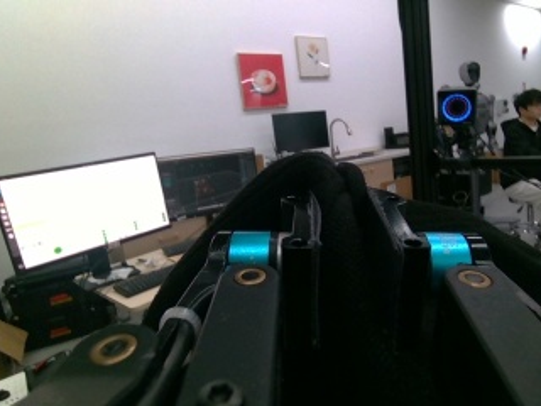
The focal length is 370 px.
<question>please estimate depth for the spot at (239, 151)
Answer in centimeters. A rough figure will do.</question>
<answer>Roughly 207 centimeters.</answer>
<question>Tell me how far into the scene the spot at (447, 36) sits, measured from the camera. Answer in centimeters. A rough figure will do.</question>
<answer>The camera is 432 centimeters from the spot at (447, 36).</answer>
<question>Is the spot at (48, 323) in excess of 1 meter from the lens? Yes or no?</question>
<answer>Yes.</answer>
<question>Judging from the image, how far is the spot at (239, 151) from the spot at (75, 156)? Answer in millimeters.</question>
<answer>Roughly 1439 millimeters in a straight line.</answer>
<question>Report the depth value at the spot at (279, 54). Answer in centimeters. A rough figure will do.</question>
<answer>359 centimeters.</answer>
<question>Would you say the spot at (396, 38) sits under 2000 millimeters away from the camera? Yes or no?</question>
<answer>No.</answer>
